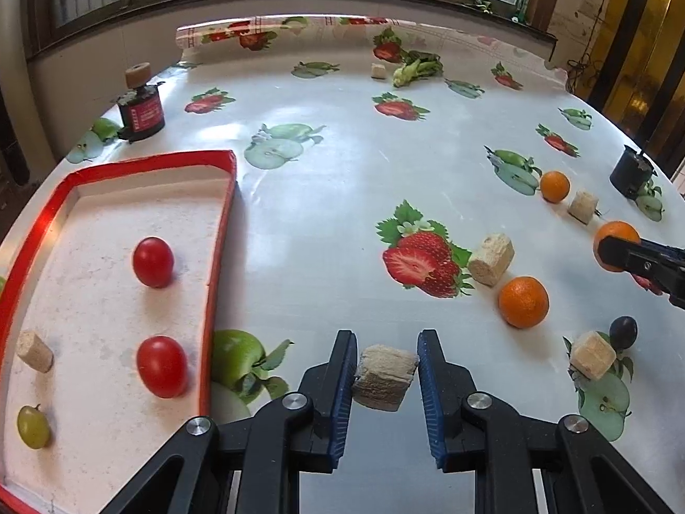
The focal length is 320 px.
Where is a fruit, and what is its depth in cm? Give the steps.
Location: (491, 260)
Edge pixels: (476, 281), (508, 236)
Size in the image = √((508 − 476)² + (281 − 236)²) = 55 px
Actual size ≈ 4.1 cm
Depth = focal length × actual size / size in the image = 320 × 4.1 / 55 = 23.9 cm
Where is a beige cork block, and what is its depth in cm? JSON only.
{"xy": [384, 377], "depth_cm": 10.2}
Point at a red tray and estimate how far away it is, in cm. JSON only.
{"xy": [219, 254], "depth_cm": 18.7}
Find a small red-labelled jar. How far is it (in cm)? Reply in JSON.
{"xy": [140, 115], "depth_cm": 27.5}
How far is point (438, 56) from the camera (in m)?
0.519
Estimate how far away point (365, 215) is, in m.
0.260
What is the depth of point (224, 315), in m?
0.184
